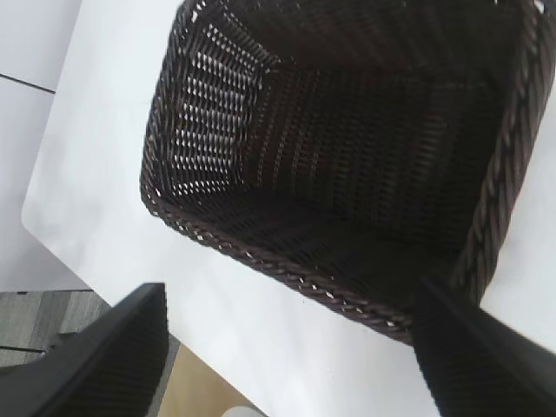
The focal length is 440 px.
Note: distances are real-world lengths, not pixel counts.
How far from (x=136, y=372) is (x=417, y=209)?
0.856 feet

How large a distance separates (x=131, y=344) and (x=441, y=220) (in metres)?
0.260

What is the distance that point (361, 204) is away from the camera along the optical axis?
0.349 metres

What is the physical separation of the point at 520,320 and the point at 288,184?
0.201 meters

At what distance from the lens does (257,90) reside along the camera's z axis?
1.425 feet

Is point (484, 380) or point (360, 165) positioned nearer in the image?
point (484, 380)

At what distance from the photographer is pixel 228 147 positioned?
424 mm

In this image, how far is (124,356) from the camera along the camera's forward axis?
9.5cm

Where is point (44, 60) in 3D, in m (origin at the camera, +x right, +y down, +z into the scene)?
(-0.380, -0.223, 0.725)

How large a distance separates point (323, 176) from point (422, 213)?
89mm

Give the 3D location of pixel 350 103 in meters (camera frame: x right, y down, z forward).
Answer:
(0.059, -0.080, 0.376)

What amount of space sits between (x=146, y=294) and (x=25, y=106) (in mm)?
752

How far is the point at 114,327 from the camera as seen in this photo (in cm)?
9.3

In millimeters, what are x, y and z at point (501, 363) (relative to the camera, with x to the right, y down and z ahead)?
(38, 28, 77)

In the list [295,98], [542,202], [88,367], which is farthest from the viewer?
[295,98]

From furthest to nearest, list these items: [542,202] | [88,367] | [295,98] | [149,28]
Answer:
[149,28]
[295,98]
[542,202]
[88,367]

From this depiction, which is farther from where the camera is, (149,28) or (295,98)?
(149,28)

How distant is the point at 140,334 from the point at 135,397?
0.014 m

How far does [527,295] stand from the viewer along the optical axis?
11.32 inches

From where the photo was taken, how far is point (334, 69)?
39.3 centimetres

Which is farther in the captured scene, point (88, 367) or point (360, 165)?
point (360, 165)

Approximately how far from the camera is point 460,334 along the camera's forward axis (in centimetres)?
9.3

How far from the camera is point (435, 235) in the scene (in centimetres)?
31.2
